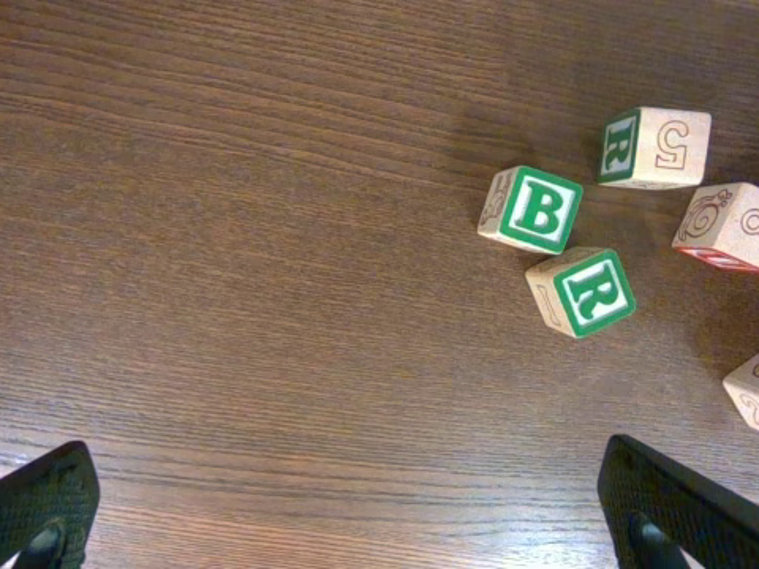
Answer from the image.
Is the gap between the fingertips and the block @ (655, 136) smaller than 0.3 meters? Yes.
